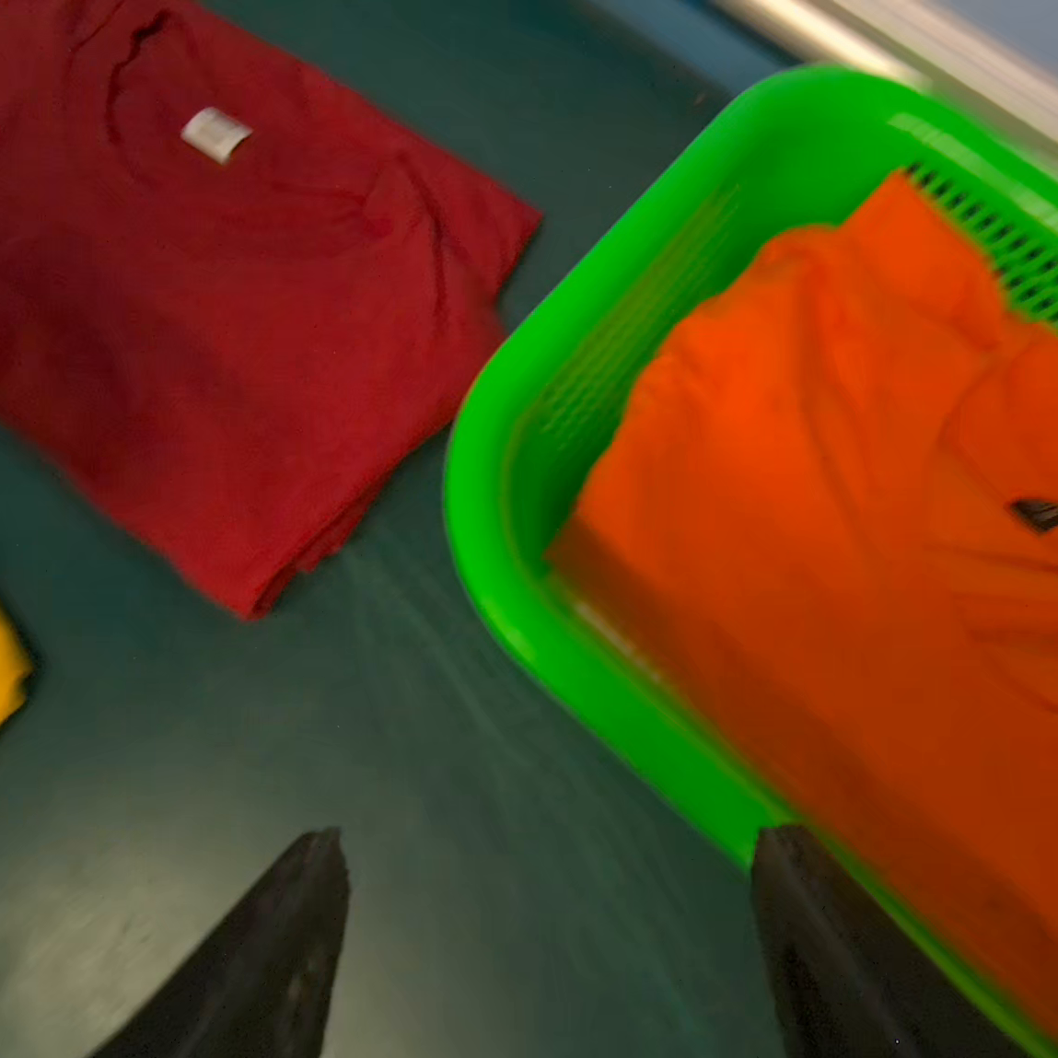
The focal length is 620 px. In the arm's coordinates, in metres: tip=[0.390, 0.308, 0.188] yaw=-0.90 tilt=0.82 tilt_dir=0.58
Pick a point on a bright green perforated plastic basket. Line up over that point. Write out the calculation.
Bright green perforated plastic basket: pixel (487, 534)
Spot straight below the gripper: (493, 820)
Offset right in the image: about -0.008 m
Offset up in the image: about 0.082 m
Image right, in the arm's axes = (cos(yaw), sin(yaw)) = (cos(-0.90), sin(-0.90)) = (0.622, -0.783)
Image up, in the arm's axes = (-sin(yaw), cos(yaw)) = (0.783, 0.622)
Move = offset right * image right + offset up * image up = -0.008 * (0.622, -0.783) + 0.082 * (0.783, 0.622) = (0.059, 0.057) m
Goal = tip + move = (0.390, 0.308) + (0.059, 0.057) = (0.449, 0.365) m
Length of the move = sqrt(0.059^2 + 0.057^2) = 0.082 m
Already lined up (within 0.02 m)? 0.082 >= 0.02, so no
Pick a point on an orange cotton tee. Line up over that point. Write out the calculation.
Orange cotton tee: pixel (993, 622)
Spot straight below the gripper: (493, 820)
Offset right in the image: about 0.205 m
Offset up in the image: about 0.075 m
Image right, in the arm's axes = (cos(yaw), sin(yaw)) = (cos(-0.90), sin(-0.90)) = (0.622, -0.783)
Image up, in the arm's axes = (-sin(yaw), cos(yaw)) = (0.783, 0.622)
Move = offset right * image right + offset up * image up = 0.205 * (0.622, -0.783) + 0.075 * (0.783, 0.622) = (0.186, -0.114) m
Goal = tip + move = (0.390, 0.308) + (0.186, -0.114) = (0.576, 0.194) m
Length of the move = sqrt(0.186^2 + (-0.114)^2) = 0.218 m
Already lined up (within 0.02 m)? 0.218 >= 0.02, so no
